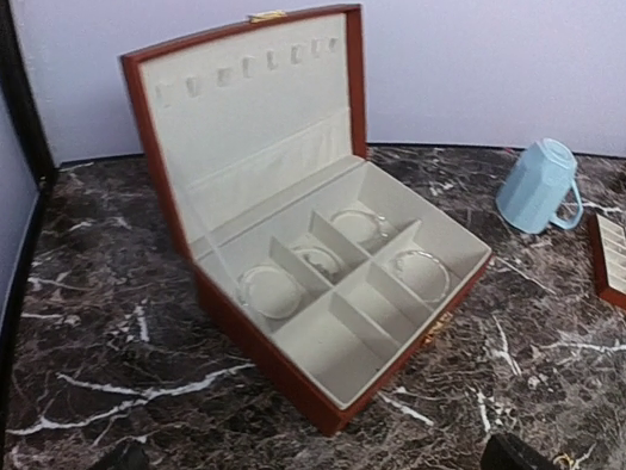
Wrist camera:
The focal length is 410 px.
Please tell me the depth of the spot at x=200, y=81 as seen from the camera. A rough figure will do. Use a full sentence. From where the picture was taken, the spot at x=200, y=81 is about 28 cm away.
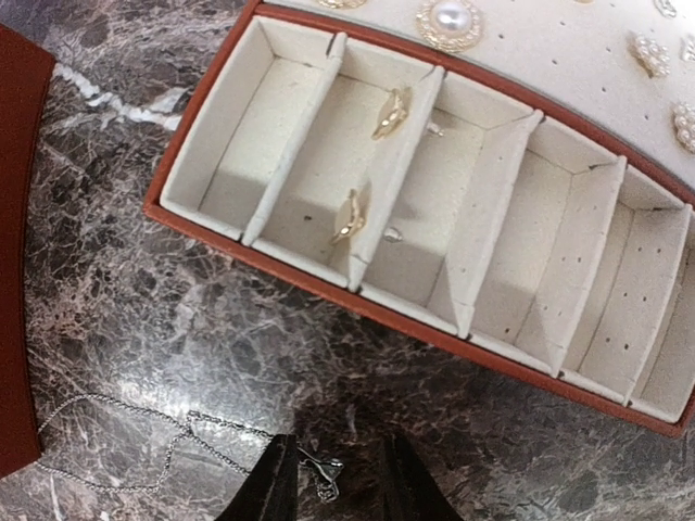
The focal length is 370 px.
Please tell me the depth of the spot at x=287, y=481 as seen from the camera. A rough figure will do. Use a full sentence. From where the picture was taken, the spot at x=287, y=481 is about 8 cm away.
